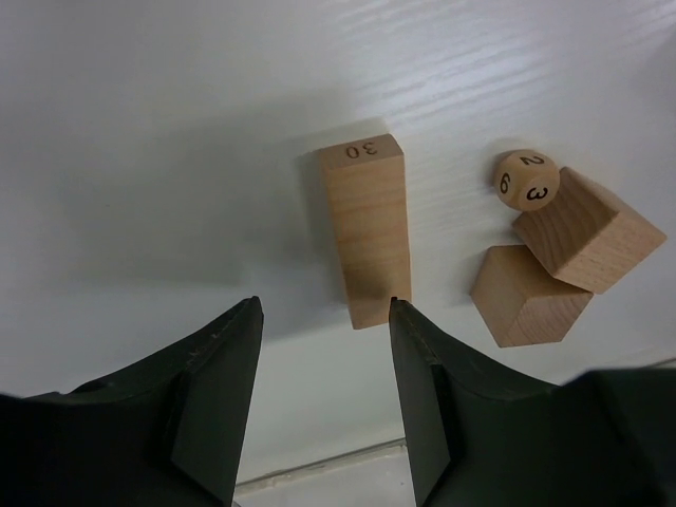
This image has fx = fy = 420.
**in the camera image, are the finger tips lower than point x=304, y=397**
no

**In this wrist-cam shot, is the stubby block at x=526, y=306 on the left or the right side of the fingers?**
right

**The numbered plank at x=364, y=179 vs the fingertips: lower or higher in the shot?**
higher

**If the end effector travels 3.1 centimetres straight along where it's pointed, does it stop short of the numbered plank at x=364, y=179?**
no

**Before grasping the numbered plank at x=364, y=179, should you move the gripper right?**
yes

